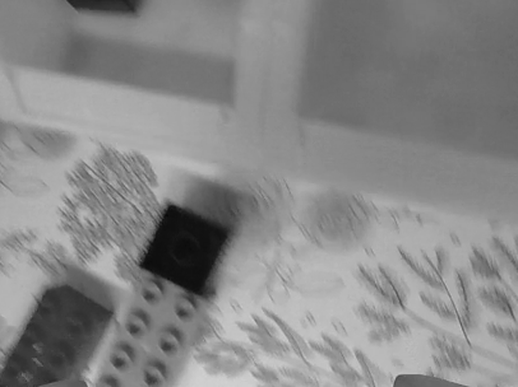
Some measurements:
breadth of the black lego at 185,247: 0.030m
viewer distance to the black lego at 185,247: 0.214m
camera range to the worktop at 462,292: 0.218m
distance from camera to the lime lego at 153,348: 0.216m
